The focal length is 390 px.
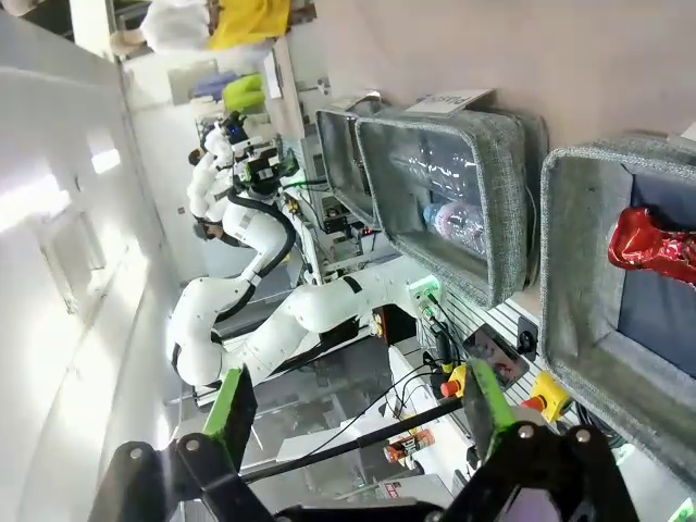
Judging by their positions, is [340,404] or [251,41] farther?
[340,404]

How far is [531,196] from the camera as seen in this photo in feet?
1.273

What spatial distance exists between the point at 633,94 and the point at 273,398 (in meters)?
3.607

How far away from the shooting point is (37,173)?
2238mm

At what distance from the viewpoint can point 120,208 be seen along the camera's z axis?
3.906m

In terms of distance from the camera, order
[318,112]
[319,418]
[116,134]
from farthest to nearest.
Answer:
[116,134]
[319,418]
[318,112]

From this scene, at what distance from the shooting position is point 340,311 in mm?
1021

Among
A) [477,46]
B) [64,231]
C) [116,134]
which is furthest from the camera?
[116,134]

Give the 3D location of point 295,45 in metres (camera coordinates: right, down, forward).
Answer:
(-0.329, -1.384, 2.150)

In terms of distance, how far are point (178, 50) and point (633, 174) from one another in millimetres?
2449

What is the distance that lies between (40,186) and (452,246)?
3.031 meters

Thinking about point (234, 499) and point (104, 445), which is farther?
point (104, 445)

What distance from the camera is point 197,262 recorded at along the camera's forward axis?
591.5cm

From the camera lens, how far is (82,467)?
1.740 metres

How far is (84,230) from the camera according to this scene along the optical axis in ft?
9.396

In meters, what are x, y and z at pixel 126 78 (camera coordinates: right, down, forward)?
(-3.290, -2.826, 4.722)

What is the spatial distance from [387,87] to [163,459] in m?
0.708

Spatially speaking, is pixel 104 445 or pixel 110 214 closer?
pixel 104 445

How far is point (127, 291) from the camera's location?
3523 mm

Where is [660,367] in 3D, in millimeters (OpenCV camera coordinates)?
(293, 92, 279)

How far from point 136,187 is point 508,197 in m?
5.356

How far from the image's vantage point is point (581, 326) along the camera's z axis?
0.354 meters

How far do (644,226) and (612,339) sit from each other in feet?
0.449
